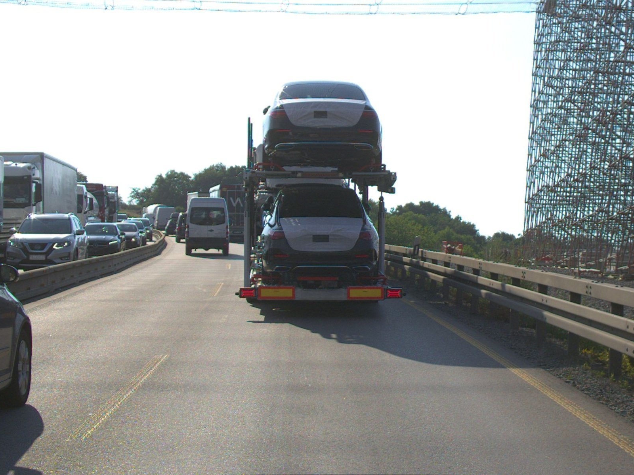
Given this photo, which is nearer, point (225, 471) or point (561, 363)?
point (225, 471)

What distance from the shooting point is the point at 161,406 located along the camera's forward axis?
11.1 metres

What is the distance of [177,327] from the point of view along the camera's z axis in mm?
19032

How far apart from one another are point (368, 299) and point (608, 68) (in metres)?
38.0

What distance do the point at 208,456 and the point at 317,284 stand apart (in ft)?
44.2

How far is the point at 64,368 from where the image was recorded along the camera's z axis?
540 inches

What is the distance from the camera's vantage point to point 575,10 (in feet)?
229

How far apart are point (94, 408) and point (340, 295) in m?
10.1

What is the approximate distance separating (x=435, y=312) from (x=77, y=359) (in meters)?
9.10

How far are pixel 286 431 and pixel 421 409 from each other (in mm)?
1550

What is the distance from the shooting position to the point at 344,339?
17275 mm

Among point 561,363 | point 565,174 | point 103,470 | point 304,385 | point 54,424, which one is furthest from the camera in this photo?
point 565,174

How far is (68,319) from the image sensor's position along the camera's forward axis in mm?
20098

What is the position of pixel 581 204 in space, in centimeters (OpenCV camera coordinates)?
(1236, -154, 6325)

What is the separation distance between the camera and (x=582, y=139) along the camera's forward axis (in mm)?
63995

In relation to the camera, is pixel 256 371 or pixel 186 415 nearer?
pixel 186 415

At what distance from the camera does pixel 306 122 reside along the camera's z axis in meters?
20.4

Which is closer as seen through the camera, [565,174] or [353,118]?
[353,118]

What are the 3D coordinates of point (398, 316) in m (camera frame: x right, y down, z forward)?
(1.25, 1.21, 20.94)

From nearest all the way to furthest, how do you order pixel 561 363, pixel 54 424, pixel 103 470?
pixel 103 470 → pixel 54 424 → pixel 561 363

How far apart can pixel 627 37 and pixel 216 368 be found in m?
41.6

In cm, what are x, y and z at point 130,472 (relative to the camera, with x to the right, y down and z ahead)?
(-112, 140, 817)

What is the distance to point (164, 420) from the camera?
10.3m
